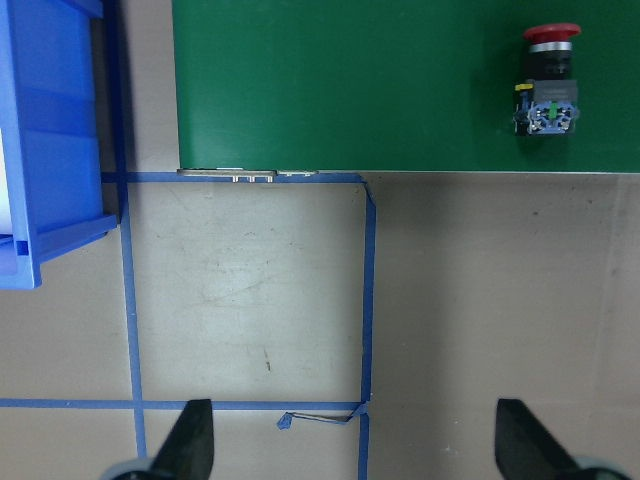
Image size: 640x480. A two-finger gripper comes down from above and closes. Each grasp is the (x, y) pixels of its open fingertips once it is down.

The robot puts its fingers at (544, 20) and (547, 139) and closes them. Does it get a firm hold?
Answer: Yes

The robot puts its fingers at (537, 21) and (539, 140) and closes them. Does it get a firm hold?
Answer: Yes

